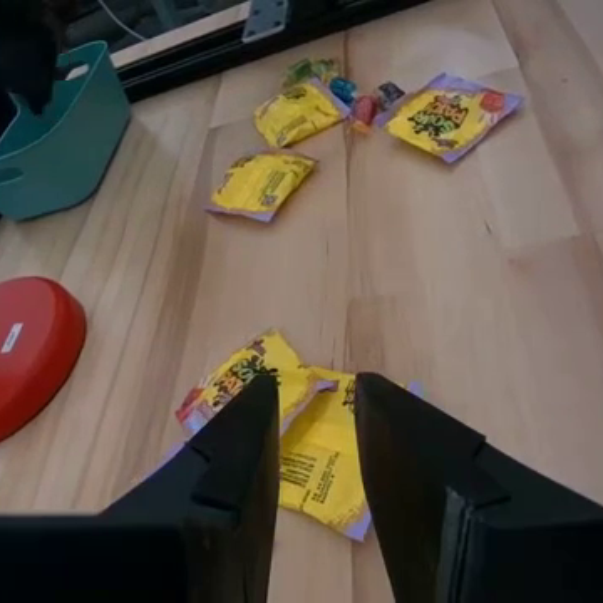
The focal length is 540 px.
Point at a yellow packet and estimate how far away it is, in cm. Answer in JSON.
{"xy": [302, 111], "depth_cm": 47.9}
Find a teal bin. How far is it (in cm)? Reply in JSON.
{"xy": [39, 175], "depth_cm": 50.8}
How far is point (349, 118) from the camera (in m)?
0.455
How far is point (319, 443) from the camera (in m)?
0.269
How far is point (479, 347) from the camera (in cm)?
28.1
